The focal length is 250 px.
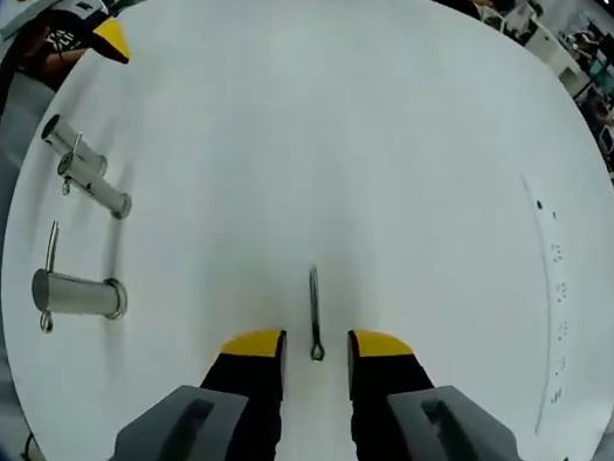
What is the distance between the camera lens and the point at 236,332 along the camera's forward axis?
123mm

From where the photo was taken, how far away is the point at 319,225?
14.3 centimetres

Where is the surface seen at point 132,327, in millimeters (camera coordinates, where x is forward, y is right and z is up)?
(115, -107, -61)

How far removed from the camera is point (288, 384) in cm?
11.7

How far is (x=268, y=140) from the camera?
0.157 metres

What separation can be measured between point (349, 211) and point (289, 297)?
62 millimetres

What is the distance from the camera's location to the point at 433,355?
0.415 feet

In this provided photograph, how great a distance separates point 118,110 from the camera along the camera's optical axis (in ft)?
0.516

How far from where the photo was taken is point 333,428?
0.362ft

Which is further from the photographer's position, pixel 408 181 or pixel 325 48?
pixel 325 48

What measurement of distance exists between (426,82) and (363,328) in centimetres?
23.0

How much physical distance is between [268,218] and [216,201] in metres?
0.034

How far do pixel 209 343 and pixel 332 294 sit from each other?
0.244 ft

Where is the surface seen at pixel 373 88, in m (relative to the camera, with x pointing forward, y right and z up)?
(0.181, 0.058, 0.121)

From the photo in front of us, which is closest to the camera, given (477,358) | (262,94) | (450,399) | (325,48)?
(450,399)

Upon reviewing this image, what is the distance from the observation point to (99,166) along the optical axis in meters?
0.138

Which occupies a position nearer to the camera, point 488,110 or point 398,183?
point 398,183
